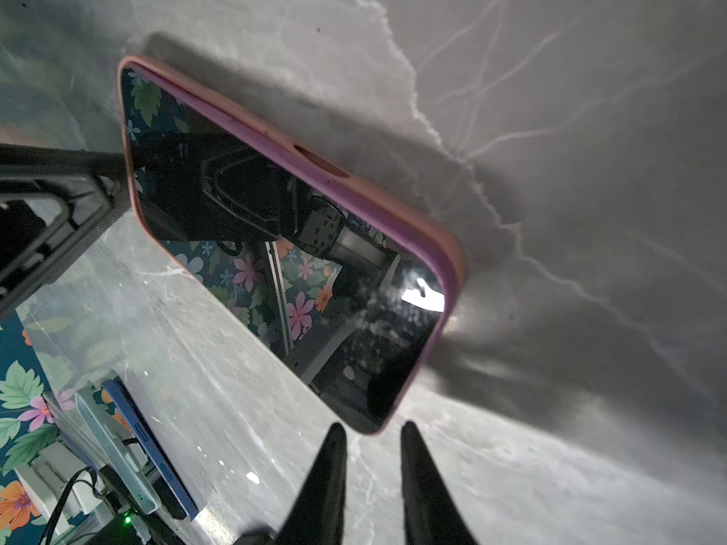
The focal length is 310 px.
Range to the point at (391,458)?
around 127 mm
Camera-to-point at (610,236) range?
around 65 mm
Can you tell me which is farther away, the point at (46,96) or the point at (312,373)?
the point at (46,96)
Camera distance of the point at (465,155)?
around 74 mm
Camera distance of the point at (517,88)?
around 64 mm
